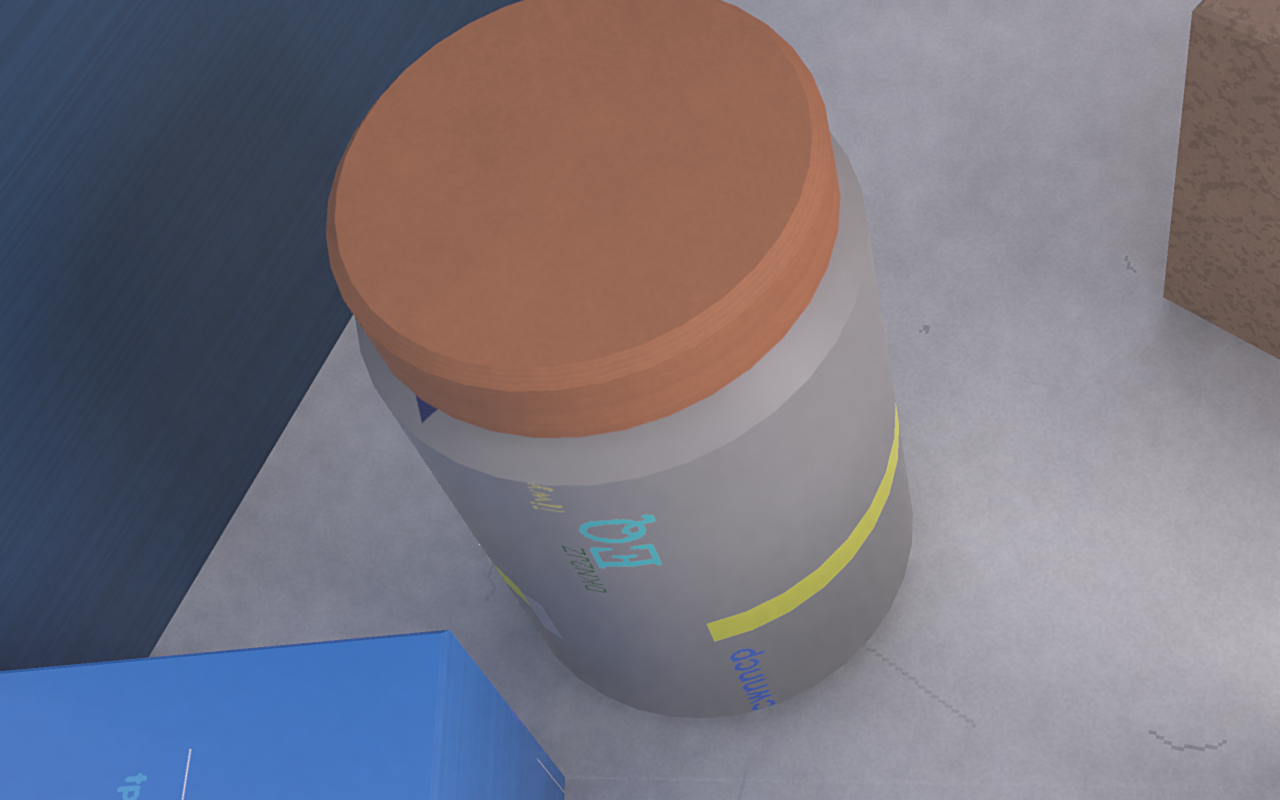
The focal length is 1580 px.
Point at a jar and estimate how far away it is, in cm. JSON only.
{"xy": [637, 340], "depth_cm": 18.4}
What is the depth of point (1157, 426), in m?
0.284
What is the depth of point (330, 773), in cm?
21.1
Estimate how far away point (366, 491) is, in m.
0.314
